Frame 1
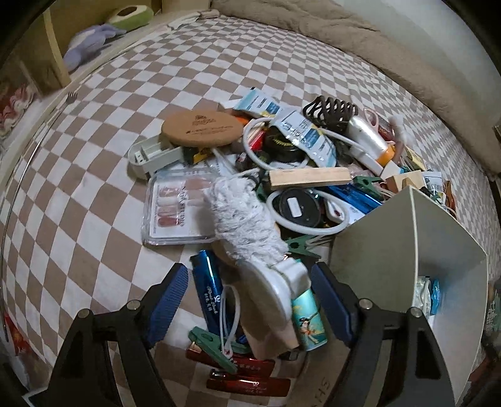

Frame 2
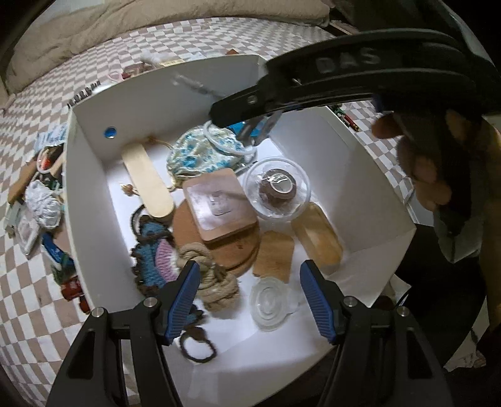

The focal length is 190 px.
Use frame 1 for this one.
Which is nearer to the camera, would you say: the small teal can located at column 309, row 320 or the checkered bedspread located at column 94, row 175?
small teal can
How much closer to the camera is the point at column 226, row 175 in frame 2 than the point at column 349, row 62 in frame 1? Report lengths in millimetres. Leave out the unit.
242
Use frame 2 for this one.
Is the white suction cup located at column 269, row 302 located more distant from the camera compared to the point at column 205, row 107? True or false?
false
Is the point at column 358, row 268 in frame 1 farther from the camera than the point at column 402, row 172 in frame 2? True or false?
false
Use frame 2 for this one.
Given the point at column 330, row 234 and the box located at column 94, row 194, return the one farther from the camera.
point at column 330, row 234
